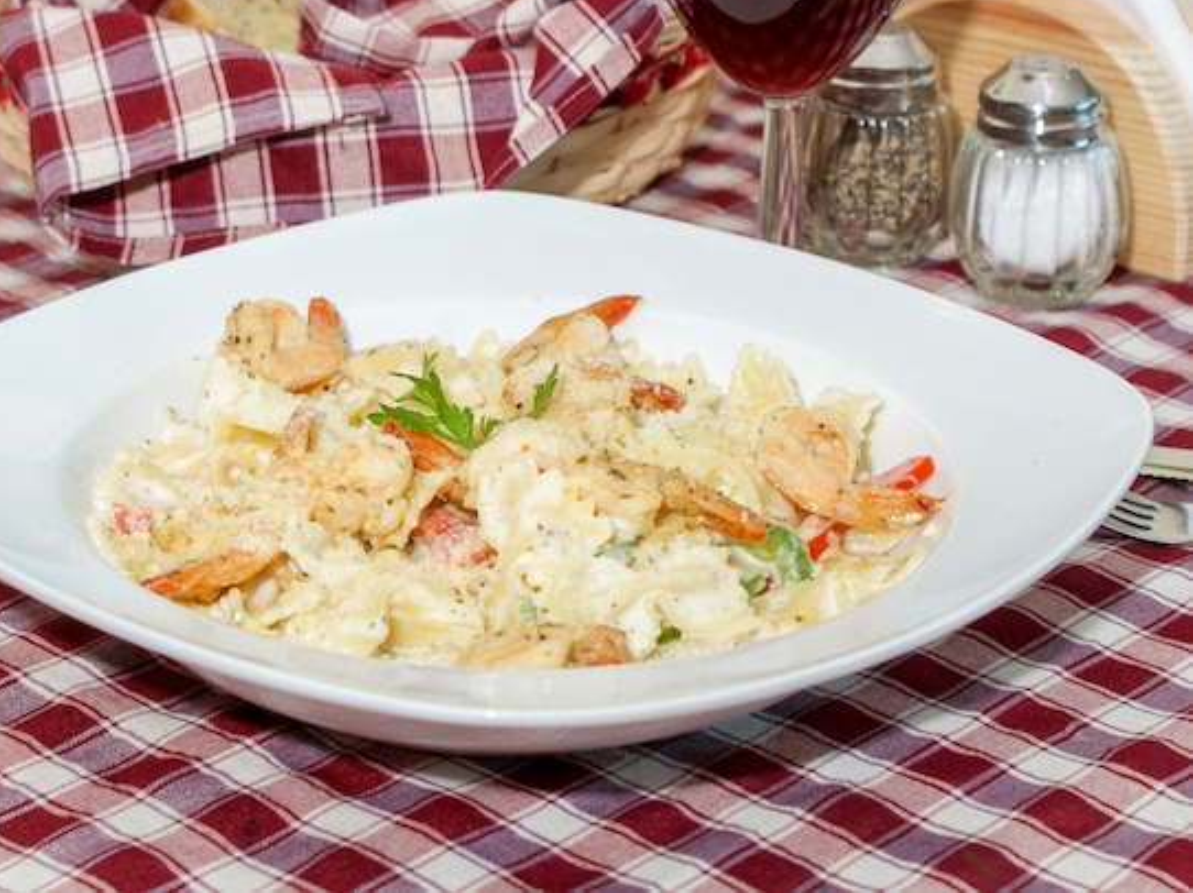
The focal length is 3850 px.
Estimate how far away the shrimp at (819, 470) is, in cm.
94.1
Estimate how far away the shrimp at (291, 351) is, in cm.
98.8
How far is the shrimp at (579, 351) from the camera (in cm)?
98.9
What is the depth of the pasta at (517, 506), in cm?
92.5
